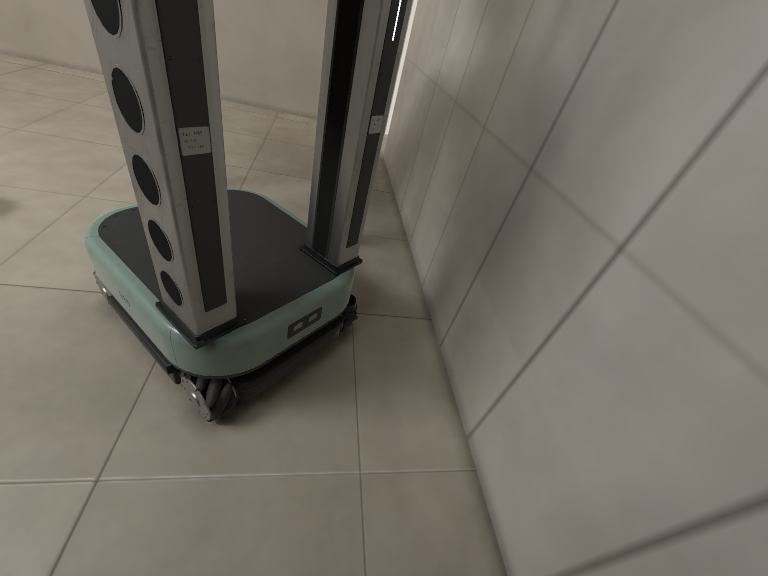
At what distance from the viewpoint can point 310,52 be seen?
2381 mm

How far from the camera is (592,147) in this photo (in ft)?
1.829

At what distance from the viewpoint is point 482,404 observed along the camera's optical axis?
80.6 cm

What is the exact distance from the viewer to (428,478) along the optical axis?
2.507ft

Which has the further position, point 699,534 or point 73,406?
point 73,406

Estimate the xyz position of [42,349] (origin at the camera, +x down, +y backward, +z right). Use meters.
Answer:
(0.145, -0.789, -0.808)

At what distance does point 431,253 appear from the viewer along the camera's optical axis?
124.4cm

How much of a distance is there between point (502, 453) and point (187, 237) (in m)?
0.720

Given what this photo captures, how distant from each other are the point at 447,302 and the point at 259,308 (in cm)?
59.0

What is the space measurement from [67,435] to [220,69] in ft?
8.494

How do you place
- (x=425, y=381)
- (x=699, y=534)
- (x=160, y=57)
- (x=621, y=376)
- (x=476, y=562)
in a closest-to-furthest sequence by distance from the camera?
(x=160, y=57)
(x=699, y=534)
(x=621, y=376)
(x=476, y=562)
(x=425, y=381)

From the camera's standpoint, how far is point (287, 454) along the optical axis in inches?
28.95

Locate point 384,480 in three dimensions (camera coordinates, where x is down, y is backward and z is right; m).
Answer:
(0.427, -0.740, 0.001)

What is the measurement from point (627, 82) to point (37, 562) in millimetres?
1186

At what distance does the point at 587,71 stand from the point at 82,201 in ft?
5.292

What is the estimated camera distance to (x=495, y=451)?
2.417 feet

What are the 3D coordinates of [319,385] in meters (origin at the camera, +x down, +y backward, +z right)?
(0.257, -0.881, -0.170)

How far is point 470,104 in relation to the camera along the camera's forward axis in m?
1.040

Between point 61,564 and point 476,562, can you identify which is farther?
point 476,562

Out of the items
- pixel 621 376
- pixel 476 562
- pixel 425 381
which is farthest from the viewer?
pixel 425 381

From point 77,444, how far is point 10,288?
0.550 metres

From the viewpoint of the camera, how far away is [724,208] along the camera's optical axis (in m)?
0.370

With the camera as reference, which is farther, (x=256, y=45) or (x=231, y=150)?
(x=256, y=45)
